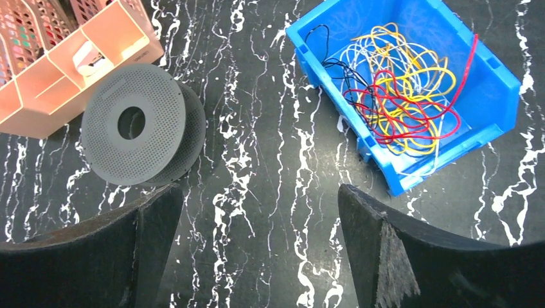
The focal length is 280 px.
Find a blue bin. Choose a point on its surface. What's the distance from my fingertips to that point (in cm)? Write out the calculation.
Where the fingertips would meet: pixel (258, 189), depth: about 14.9 cm
Blue bin: pixel (498, 86), depth: about 28.1 cm
Forward = object depth - fingertip depth = 28.1 - 14.9 = 13.2 cm
Right of the fingertips: about 23.7 cm
Down from the fingertips: about -8.9 cm
Total distance = sqrt(forward^2 + right^2 + down^2) = sqrt(13.2^2 + 23.7^2 + (-8.9)^2) = 28.6 cm
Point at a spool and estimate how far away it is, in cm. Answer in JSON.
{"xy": [77, 58], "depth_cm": 49.7}
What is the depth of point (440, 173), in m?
0.375
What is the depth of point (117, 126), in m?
0.447
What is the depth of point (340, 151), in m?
0.413
